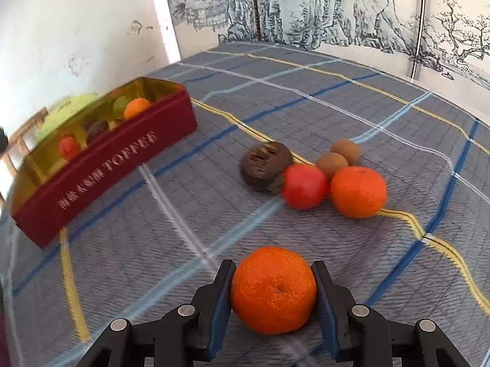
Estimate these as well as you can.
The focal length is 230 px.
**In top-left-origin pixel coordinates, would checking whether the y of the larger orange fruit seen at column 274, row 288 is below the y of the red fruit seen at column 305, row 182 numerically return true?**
No.

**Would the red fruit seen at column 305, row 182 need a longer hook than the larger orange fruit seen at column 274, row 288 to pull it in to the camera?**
Yes.

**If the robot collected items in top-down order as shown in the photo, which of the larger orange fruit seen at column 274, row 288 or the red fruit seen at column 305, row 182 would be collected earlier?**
The red fruit.

